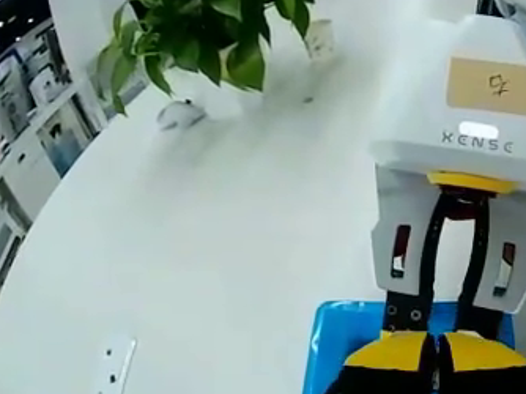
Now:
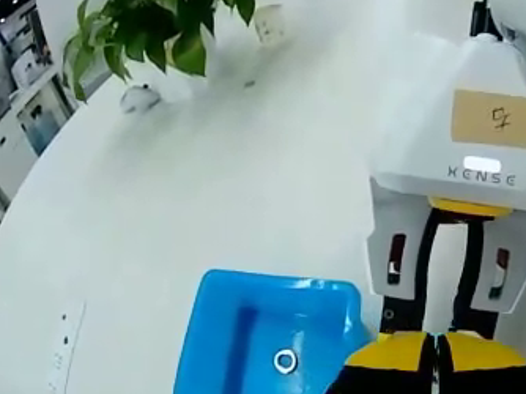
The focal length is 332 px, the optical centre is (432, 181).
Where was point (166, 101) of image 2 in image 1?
[211, 117]
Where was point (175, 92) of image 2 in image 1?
[223, 107]
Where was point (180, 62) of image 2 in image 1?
[236, 73]
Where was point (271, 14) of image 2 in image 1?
[322, 30]
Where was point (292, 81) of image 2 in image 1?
[353, 98]
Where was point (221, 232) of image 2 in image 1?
[306, 257]
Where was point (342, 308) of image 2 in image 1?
hidden
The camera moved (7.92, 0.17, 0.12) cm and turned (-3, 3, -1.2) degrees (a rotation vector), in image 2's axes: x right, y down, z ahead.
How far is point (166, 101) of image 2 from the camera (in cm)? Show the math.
Same point in image 1: (211, 117)
Lens distortion: too large to triangulate
Depth by eye ≈ 46.6 cm
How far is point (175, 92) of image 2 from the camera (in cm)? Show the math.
Same point in image 1: (223, 107)
Lens distortion: too large to triangulate
Depth by eye ≈ 45.3 cm
